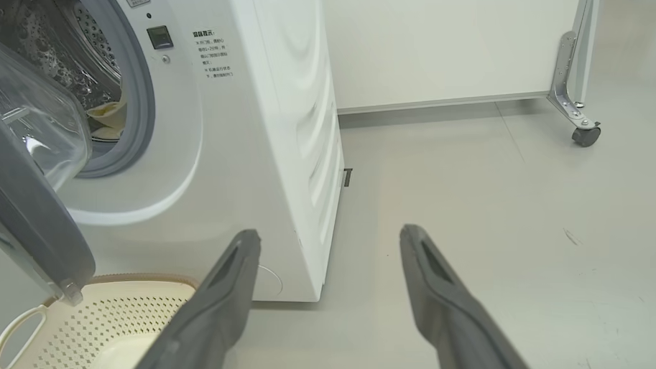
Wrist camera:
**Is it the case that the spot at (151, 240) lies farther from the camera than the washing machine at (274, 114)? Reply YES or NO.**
YES

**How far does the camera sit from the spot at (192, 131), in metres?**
about 0.44 meters

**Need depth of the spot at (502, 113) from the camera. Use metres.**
about 1.11 meters

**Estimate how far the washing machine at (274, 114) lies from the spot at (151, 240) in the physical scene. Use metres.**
about 0.31 meters

